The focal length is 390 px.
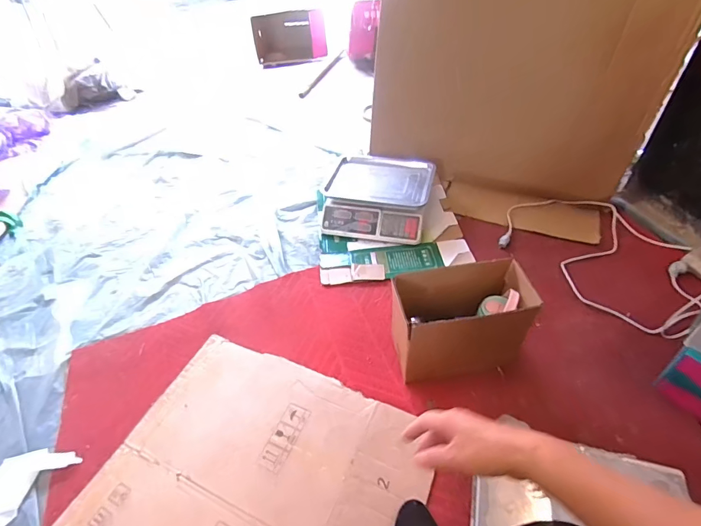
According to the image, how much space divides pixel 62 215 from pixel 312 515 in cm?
144.4

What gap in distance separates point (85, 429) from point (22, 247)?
0.86 m

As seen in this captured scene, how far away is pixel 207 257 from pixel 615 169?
4.278 ft

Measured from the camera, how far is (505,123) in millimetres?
1372

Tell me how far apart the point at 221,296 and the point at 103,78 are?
1847mm

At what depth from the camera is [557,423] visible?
84.1 centimetres

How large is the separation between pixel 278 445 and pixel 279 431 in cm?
2.9

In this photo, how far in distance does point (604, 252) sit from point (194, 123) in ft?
6.70

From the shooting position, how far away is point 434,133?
58.62 inches

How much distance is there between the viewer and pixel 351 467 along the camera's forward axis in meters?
0.78

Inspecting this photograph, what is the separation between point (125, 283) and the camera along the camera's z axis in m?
1.22

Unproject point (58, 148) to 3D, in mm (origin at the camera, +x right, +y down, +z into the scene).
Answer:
(-1425, -558, 1909)

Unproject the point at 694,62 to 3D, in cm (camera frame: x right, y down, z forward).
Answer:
(93.9, -54.6, 106.3)

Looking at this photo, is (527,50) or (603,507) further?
(527,50)

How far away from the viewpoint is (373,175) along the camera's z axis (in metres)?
1.35

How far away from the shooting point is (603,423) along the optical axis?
2.753 ft

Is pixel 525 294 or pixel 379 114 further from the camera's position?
pixel 379 114

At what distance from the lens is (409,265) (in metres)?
1.17

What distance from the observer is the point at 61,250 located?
1.36 meters

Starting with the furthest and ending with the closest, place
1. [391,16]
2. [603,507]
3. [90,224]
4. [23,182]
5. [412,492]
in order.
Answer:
[23,182] > [90,224] > [391,16] > [412,492] > [603,507]

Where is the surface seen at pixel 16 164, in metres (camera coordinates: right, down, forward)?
(-1.511, -0.445, 1.771)

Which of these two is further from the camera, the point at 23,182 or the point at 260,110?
the point at 260,110

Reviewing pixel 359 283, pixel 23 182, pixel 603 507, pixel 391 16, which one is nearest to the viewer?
pixel 603 507
